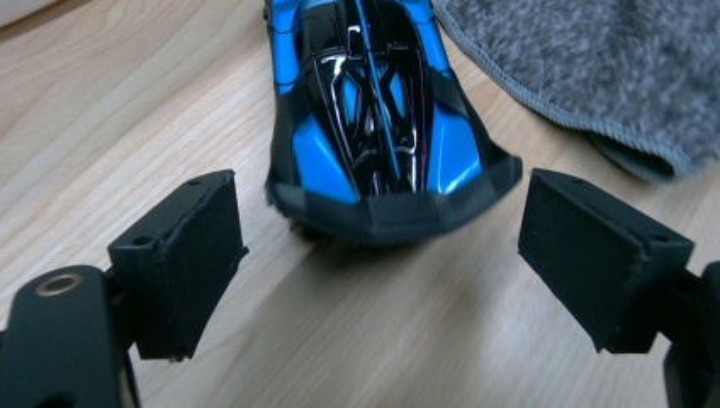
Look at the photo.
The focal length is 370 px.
Input: Tell me: the spot at 522,126 or the blue toy car at 374,109, which is nearer the camera?
Output: the blue toy car at 374,109
Input: Checking: how far is the spot at 146,179 from my camera right now? (Unit: centimeters) Round it. Spell it out.
Output: thirteen centimetres
Input: Given the spot at 187,277 and the spot at 262,352, return the one closer to the camera.
Output: the spot at 187,277
